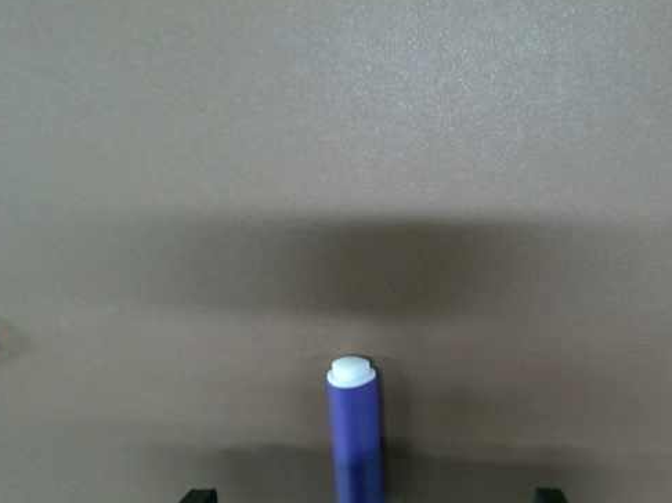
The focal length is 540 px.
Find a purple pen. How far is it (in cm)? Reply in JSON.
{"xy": [353, 383], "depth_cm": 16.4}
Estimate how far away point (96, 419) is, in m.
0.18
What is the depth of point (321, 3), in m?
0.15
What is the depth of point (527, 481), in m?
0.18
